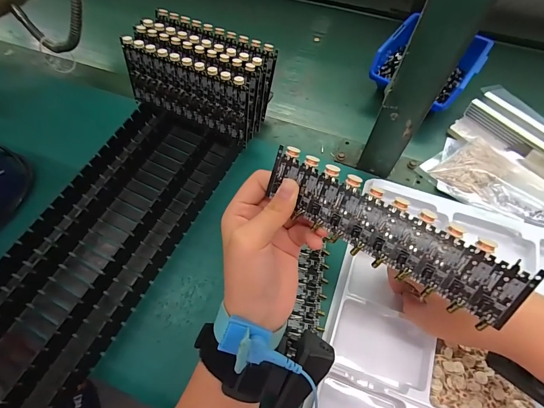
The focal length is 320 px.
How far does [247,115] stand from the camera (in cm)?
34.7

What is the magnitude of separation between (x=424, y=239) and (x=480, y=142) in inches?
11.92

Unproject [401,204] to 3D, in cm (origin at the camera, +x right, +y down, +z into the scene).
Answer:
(7.6, 0.0, 18.6)

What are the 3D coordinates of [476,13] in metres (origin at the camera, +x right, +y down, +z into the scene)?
(0.138, -0.129, 0.213)

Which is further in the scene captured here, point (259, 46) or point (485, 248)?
point (259, 46)

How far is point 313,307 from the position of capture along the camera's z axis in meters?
0.309

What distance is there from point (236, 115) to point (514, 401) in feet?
1.212

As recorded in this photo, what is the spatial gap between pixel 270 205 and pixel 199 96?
196 millimetres

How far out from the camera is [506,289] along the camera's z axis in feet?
0.544

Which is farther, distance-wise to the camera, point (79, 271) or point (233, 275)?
point (79, 271)

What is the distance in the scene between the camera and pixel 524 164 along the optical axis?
39.2 centimetres

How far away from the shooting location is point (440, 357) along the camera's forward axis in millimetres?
288

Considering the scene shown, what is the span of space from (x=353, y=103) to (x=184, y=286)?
343 mm

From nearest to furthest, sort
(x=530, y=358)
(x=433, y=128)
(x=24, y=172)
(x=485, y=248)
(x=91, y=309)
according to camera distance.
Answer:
1. (x=485, y=248)
2. (x=530, y=358)
3. (x=91, y=309)
4. (x=24, y=172)
5. (x=433, y=128)

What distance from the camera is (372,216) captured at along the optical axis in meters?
0.198

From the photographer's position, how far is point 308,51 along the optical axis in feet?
1.681

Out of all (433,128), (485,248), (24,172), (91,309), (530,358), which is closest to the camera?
(485,248)

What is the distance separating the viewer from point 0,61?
46.5cm

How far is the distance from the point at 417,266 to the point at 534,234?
242 mm

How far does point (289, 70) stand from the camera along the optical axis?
0.493 m

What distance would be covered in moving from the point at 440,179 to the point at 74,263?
433mm

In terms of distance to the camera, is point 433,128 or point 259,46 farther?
point 433,128

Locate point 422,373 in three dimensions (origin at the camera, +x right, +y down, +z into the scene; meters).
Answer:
(0.136, 0.153, 0.285)
